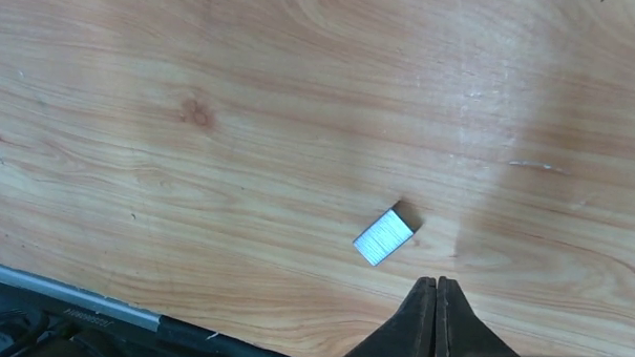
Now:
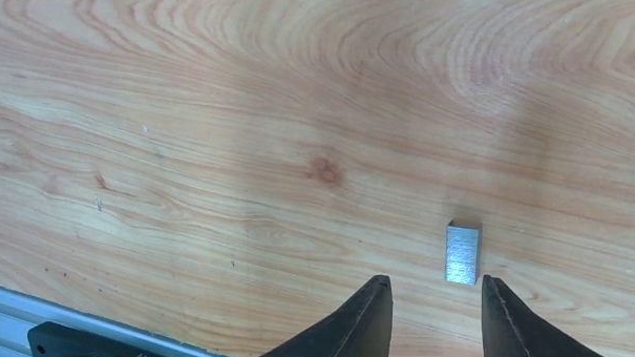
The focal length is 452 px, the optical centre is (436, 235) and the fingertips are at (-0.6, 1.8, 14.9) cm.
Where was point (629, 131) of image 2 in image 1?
[486, 51]
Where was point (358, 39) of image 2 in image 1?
out of view
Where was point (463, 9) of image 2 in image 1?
out of view
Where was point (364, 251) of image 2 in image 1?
[248, 199]
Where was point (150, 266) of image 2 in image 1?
[60, 220]
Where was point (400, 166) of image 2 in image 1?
[266, 104]
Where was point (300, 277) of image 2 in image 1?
[195, 228]
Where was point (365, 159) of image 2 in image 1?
[232, 98]
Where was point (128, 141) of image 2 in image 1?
[9, 88]
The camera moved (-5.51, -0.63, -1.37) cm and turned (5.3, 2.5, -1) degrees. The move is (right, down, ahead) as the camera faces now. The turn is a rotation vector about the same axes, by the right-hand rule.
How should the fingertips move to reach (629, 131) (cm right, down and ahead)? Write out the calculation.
Match in image 1: (486, 51)
Lens distortion: small
Corrected for the turn = (486, 51) rotated by (-5.3, -2.5, 1) degrees = (468, 99)
Parallax in x = 468 - 629 = -161 px
Pixels from centre = 468 - 436 = 32 px
Depth = (focal length * move right - pixels from centre * move ahead) / parallax = (452 * (-5.51) - 32 * (-1.37)) / (-161) = (-2490.52 - (-43.84)) / (-161) = -2446.68 / (-161) = 15.2 cm
Right of the camera = (x - centre x) * depth / focal length = (629 - 436) * 15.2 / 452 = 6.5 cm
Down from the camera = (y - centre y) * depth / focal length = (131 - 235) * 15.2 / 452 = -3.5 cm
From the fingertips = (right, down, depth) - fingertips = (6.5, -3.5, 15.2) - (-0.6, 1.8, 14.9) = (7.1, -5.3, 0.3) cm
Is that point where the fingertips would close? no
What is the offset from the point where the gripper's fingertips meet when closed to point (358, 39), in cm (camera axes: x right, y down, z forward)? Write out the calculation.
Match in image 1: out of view, so can't triangulate
Depth ≈ 16.7 cm
Right of the camera = (x - centre x) * depth / focal length = (358 - 436) * 16.7 / 452 = -2.9 cm
Down from the camera = (y - centre y) * depth / focal length = (39 - 235) * 16.7 / 452 = -7.2 cm
From the fingertips = (right, down, depth) - fingertips = (-2.9, -7.2, 16.7) - (-0.6, 1.8, 14.9) = (-2.3, -9.0, 1.8) cm
Is that point where the fingertips would close? no
